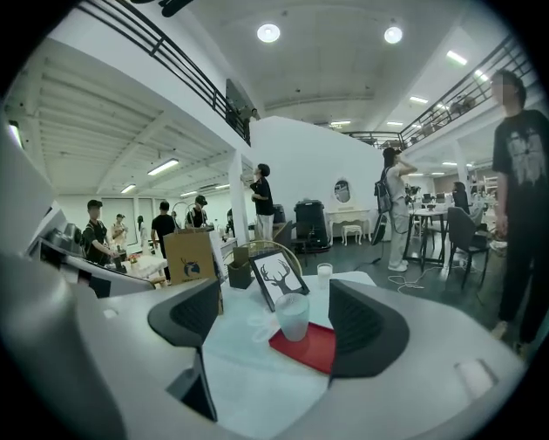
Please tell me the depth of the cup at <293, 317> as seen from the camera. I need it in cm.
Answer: 24.6 cm.
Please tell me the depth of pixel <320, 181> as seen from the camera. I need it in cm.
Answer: 292.2 cm.
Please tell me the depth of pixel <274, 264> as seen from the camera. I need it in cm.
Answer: 47.6 cm.
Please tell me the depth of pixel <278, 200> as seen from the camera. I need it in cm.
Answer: 310.7 cm.
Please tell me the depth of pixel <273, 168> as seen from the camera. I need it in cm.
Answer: 314.9 cm.
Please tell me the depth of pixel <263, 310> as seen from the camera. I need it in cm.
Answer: 36.9 cm.
